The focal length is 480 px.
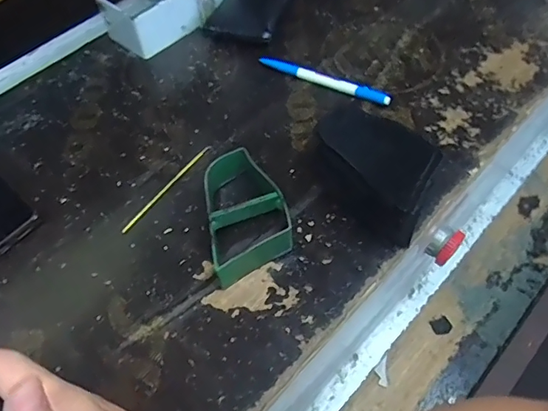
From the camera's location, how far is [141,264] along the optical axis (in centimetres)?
36.8

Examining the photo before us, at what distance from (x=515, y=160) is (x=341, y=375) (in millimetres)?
379

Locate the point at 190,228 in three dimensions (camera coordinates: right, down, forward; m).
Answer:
(-0.067, 0.019, 0.383)

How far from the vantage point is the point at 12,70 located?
0.516 meters

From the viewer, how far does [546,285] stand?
62.1 centimetres

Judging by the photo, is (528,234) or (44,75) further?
(528,234)

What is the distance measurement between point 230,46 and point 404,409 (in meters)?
0.460

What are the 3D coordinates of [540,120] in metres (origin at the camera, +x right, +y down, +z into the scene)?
(0.375, -0.120, 0.677)

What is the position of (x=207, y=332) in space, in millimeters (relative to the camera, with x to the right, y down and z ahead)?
(-46, 87, 332)

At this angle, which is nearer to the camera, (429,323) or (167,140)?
(167,140)

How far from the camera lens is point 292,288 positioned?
346 millimetres

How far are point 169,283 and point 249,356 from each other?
0.083m

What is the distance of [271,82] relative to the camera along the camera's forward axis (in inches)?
19.07

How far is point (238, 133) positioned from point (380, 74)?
158 mm

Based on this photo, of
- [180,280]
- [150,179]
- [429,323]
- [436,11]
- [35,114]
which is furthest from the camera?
[429,323]

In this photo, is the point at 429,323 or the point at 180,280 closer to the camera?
the point at 180,280

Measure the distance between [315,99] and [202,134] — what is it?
0.113m

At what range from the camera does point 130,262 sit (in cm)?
36.9

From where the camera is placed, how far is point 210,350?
0.325 meters

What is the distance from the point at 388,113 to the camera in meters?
0.442

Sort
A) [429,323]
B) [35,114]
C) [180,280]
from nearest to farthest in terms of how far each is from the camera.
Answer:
[180,280] → [35,114] → [429,323]

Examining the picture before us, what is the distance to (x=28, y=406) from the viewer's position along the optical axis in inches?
7.03

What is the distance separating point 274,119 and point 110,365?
0.252 meters
